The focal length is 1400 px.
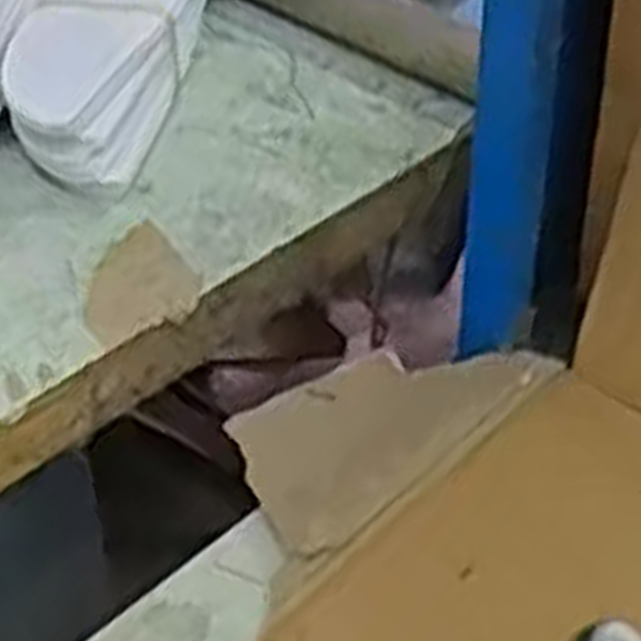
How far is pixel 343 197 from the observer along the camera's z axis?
711 mm

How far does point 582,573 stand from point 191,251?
0.24 metres

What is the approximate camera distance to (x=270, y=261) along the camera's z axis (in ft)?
2.23

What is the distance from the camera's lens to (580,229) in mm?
663

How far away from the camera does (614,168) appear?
25.17 inches

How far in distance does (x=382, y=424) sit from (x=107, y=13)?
0.30 m

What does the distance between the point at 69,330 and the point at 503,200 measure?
204mm

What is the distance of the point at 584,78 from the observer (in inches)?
23.98

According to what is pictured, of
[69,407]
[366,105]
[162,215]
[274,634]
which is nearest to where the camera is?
[274,634]

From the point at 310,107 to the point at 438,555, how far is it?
299 millimetres

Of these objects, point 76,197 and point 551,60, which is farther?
point 76,197

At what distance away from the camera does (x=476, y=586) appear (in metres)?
0.58

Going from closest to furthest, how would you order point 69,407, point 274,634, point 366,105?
point 274,634 → point 69,407 → point 366,105

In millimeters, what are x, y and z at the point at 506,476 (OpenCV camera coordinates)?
(83, 70, 628)

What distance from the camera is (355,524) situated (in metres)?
0.61

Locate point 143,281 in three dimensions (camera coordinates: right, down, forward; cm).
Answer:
(-8.3, -1.8, 65.7)

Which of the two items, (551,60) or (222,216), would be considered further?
(222,216)

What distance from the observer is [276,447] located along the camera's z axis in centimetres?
62.2

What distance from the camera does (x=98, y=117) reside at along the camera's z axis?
0.71 metres

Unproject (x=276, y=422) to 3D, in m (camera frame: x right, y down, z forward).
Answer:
(-0.020, 0.046, 0.628)

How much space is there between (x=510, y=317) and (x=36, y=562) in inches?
16.38

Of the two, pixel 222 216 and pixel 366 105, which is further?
pixel 366 105

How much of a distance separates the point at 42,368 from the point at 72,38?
23.2 cm
